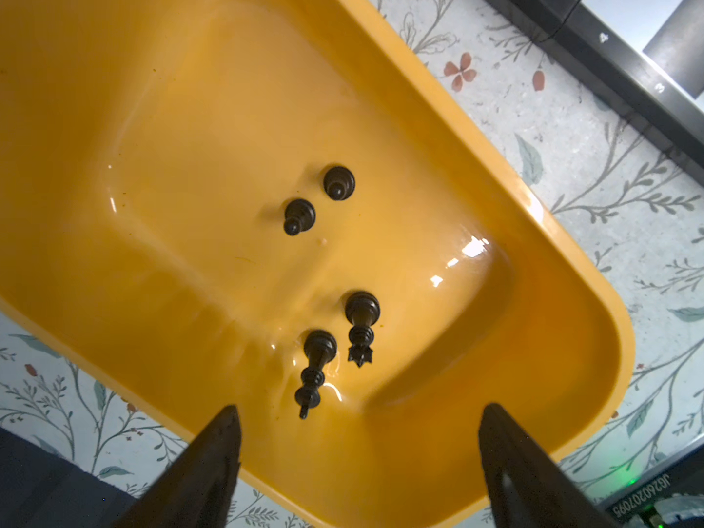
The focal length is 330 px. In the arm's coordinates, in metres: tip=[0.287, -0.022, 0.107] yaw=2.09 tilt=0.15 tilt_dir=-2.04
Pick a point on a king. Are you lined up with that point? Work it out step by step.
King: at (317, 363)
Going straight down, the gripper lands at: (370, 276)
Offset right in the picture: about -0.029 m
Offset up in the picture: about -0.042 m
Picture right, in the arm's axes = (cos(yaw), sin(yaw)) = (cos(2.09), sin(2.09)) = (-0.496, 0.868)
Picture up, in the arm's axes = (-sin(yaw), cos(yaw)) = (-0.868, -0.496)
Move = offset right * picture right + offset up * picture up = -0.029 * (-0.496, 0.868) + (-0.042) * (-0.868, -0.496) = (0.051, -0.004) m
Target = tip + move = (0.287, -0.022) + (0.051, -0.004) = (0.338, -0.026) m
Distance to move = sqrt(0.051^2 + (-0.004)^2) = 0.051 m
Lined up (within 0.02 m)? 0.051 >= 0.02, so no
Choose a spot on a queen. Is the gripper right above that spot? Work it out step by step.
Queen: at (362, 320)
Going straight down, the gripper lands at: (370, 276)
Offset right in the picture: about -0.004 m
Offset up in the picture: about -0.016 m
Picture right, in the arm's axes = (cos(yaw), sin(yaw)) = (cos(2.09), sin(2.09)) = (-0.496, 0.868)
Picture up, in the arm's axes = (-sin(yaw), cos(yaw)) = (-0.868, -0.496)
Move = offset right * picture right + offset up * picture up = -0.004 * (-0.496, 0.868) + (-0.016) * (-0.868, -0.496) = (0.016, 0.004) m
Target = tip + move = (0.287, -0.022) + (0.016, 0.004) = (0.303, -0.018) m
Distance to move = sqrt(0.016^2 + 0.004^2) = 0.016 m
Lined up (within 0.02 m)? 0.016 < 0.02, so yes
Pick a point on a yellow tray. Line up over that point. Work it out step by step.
Yellow tray: at (94, 94)
Going straight down, the gripper lands at: (370, 276)
Offset right in the picture: about -0.115 m
Offset up in the picture: about 0.087 m
Picture right, in the arm's axes = (cos(yaw), sin(yaw)) = (cos(2.09), sin(2.09)) = (-0.496, 0.868)
Picture up, in the arm's axes = (-sin(yaw), cos(yaw)) = (-0.868, -0.496)
Move = offset right * picture right + offset up * picture up = -0.115 * (-0.496, 0.868) + 0.087 * (-0.868, -0.496) = (-0.018, -0.143) m
Target = tip + move = (0.287, -0.022) + (-0.018, -0.143) = (0.269, -0.165) m
Distance to move = sqrt((-0.018)^2 + (-0.143)^2) = 0.144 m
Already lined up (within 0.02 m)? 0.144 >= 0.02, so no
